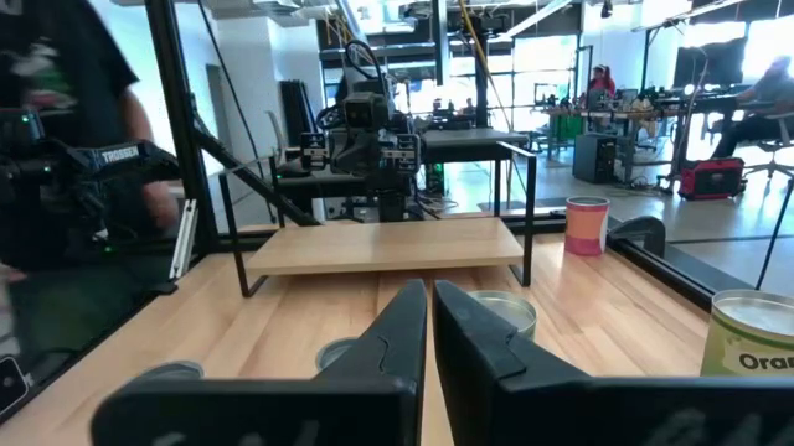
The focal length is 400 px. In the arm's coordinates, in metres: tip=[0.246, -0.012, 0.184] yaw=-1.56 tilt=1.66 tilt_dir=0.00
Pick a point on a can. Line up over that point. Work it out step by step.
Can: at (751, 326)
Where the gripper would land: below the picture
Gap right in the picture ≈ 0.229 m
Gap up in the picture ≈ 0.141 m
Picture right, in the arm's axes = (cos(yaw), sin(yaw)) = (cos(-1.56), sin(-1.56)) = (0.011, -1.000)
Picture up, in the arm's axes = (-sin(yaw), cos(yaw)) = (1.000, 0.011)
Move = gap right × picture right + gap up × picture up = 0.229 × (0.011, -1.000) + 0.141 × (1.000, 0.011) = (0.144, -0.227) m
Goal = tip + move = (0.246, -0.012) + (0.144, -0.227) = (0.390, -0.239) m
Length of the move = √(0.144² + (-0.227)²) = 0.269 m
Already lined up (within 0.02 m)? 0.269 ≥ 0.02, so no
